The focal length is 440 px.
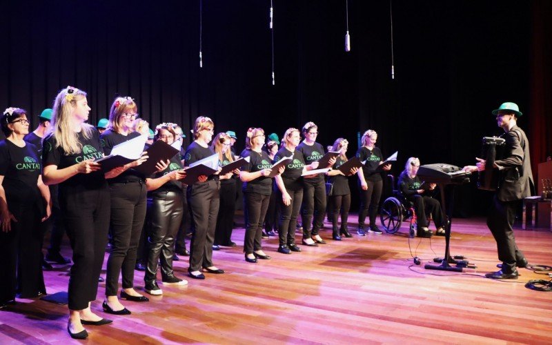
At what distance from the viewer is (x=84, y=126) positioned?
2654mm

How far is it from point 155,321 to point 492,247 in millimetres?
4418

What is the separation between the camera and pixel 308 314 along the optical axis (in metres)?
3.02

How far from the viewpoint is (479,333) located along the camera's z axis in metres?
2.62

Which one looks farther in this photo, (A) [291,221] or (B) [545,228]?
(B) [545,228]

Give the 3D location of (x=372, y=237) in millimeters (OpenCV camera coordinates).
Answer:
(1424, 958, 6441)

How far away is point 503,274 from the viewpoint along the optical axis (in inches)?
154

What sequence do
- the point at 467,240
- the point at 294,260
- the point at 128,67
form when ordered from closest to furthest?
the point at 294,260, the point at 467,240, the point at 128,67

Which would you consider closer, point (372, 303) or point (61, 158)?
point (61, 158)

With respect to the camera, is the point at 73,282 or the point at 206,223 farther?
the point at 206,223

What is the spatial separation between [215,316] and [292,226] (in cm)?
243

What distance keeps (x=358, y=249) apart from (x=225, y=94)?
5777 mm

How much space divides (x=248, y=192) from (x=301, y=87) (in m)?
5.98

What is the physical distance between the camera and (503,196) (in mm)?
3895

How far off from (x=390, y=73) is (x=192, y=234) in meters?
7.39

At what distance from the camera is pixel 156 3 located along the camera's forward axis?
844 cm

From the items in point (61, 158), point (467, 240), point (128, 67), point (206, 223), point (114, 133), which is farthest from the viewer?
point (128, 67)

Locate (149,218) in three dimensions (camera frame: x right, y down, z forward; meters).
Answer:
(-1.05, 0.38, 3.64)

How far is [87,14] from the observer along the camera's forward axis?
7.39 metres

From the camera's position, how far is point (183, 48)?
8977mm

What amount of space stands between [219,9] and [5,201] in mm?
7673

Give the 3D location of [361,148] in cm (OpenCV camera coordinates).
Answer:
(133, -38, 687)

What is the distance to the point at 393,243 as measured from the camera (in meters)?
5.96
